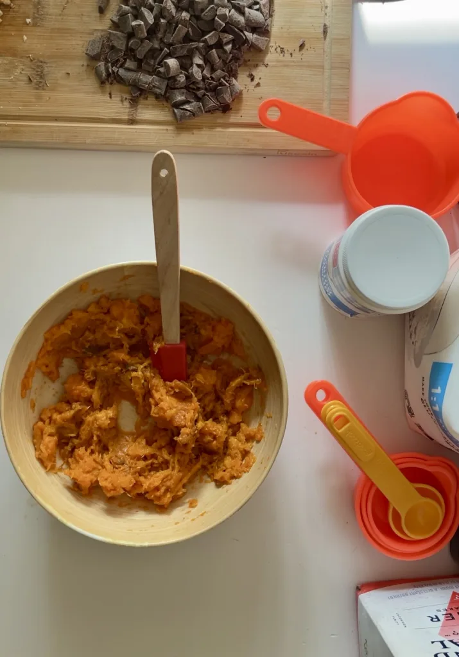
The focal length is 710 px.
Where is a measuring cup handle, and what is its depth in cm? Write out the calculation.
Location: (307, 126)
Edge pixels: (259, 108), (353, 140)
Size in pixels = √((353 − 259)² + (140 − 108)²) = 99 px
Actual size ≈ 7.9 cm
Depth = focal length × actual size / size in pixels = 710 × 7.9 / 99 = 56.7 cm
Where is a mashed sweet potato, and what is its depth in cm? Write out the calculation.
Location: (159, 405)
Edge pixels: (25, 378), (262, 429)
Size in pixels = √((262 − 25)² + (429 − 378)²) = 242 px
Actual size ≈ 19.3 cm
Depth = focal length × actual size / size in pixels = 710 × 19.3 / 242 = 56.6 cm
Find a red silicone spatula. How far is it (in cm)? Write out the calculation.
Location: (168, 267)
Edge pixels: (162, 151), (172, 379)
Size in pixels = √((172 − 162)² + (379 − 151)²) = 228 px
Actual size ≈ 16.2 cm
Depth = focal length × actual size / size in pixels = 710 × 16.2 / 228 = 50.4 cm
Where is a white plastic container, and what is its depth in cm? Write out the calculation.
Location: (384, 263)
Edge pixels: (323, 293), (443, 234)
Size in pixels = √((443 − 323)² + (293 − 234)²) = 134 px
Actual size ≈ 10.1 cm
Depth = focal length × actual size / size in pixels = 710 × 10.1 / 134 = 53.5 cm
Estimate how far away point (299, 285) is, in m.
0.604
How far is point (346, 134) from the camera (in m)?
0.574
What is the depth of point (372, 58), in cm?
60.7
